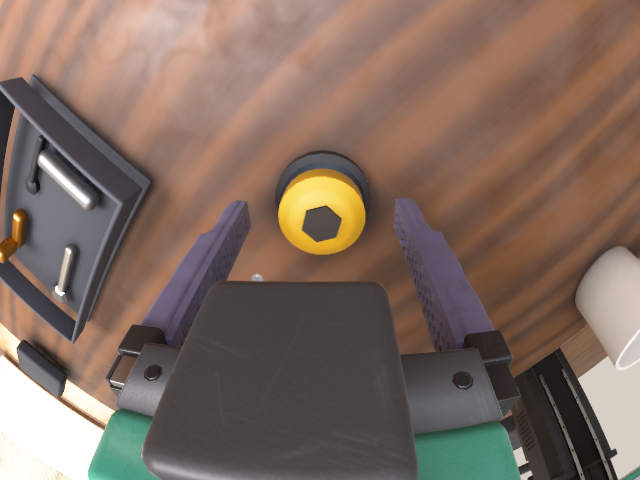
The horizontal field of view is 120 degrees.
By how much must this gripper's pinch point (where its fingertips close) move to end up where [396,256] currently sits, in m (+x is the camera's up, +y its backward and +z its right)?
(-0.027, -0.049, 0.055)

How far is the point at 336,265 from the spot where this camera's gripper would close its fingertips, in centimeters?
6.5

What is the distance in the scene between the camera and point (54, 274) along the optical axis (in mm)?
237

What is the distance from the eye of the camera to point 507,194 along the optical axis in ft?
0.614

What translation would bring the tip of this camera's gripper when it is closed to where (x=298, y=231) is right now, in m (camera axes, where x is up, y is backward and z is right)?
(-0.011, 0.003, -0.012)

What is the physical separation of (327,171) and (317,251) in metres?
0.046

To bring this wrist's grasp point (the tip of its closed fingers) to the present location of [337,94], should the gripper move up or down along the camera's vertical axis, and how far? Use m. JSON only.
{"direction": "up", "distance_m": 0.068}

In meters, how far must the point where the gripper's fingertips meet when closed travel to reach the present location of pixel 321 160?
0.030

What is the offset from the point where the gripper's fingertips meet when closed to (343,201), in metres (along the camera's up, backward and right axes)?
(0.004, 0.012, 0.011)

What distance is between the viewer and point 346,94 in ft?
0.528

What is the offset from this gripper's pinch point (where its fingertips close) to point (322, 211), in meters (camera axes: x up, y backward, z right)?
(-0.001, 0.012, 0.001)

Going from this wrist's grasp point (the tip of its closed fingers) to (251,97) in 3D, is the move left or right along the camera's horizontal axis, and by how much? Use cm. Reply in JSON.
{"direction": "left", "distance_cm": 4.1}

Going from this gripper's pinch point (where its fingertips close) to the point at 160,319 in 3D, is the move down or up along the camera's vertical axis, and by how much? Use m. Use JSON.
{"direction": "down", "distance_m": 0.040}

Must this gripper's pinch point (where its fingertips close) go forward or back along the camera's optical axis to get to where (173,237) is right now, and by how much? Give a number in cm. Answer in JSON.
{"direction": "forward", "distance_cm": 4.6}

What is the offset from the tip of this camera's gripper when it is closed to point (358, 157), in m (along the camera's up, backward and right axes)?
(0.035, -0.012, 0.023)

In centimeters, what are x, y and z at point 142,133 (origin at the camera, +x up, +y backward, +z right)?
(7.2, -17.3, -11.9)

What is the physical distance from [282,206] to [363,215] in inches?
1.73

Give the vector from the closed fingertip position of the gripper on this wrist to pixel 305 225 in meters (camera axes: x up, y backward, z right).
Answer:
(-0.008, 0.008, -0.008)

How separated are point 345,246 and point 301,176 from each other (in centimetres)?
4.7

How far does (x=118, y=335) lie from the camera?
0.938ft
